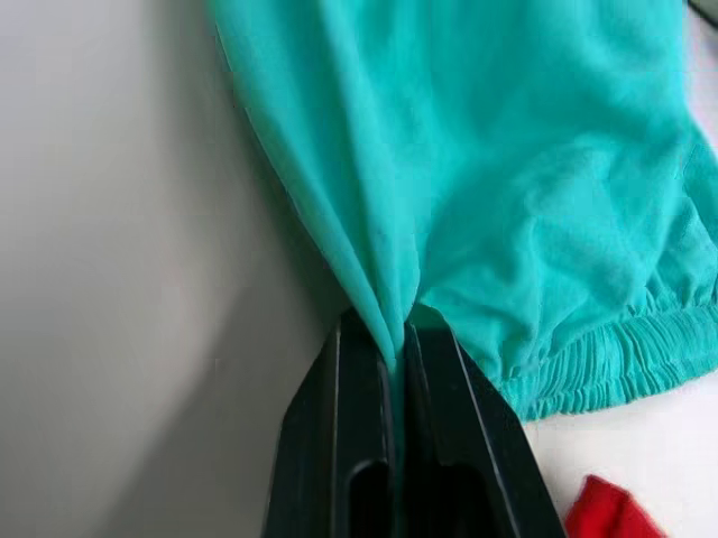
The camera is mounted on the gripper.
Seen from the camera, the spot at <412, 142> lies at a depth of 11.0 centimeters.
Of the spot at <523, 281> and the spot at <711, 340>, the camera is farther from the spot at <711, 340>.
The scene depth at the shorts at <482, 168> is 11.7 centimeters.
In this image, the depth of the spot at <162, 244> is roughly 8.2 centimeters.
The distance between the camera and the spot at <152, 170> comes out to 8.5 centimeters.
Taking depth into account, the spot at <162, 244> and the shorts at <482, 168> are 8.1 centimeters apart.
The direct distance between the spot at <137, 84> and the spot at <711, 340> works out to 19.4 centimeters.
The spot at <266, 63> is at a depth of 8.3 centimeters.
